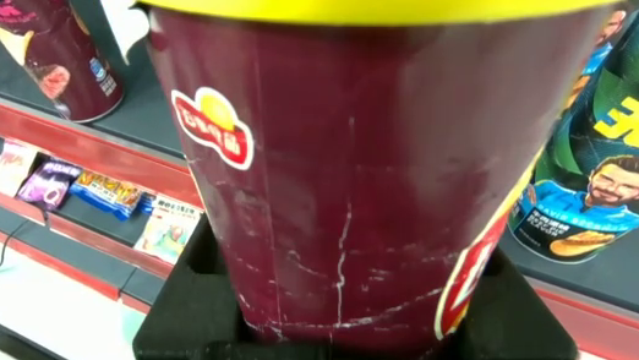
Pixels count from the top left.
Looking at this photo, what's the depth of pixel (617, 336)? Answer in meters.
Its depth is about 0.274m.
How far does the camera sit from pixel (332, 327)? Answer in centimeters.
7.0cm.
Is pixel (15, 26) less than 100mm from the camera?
no
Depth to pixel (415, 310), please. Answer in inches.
That's 2.7in.
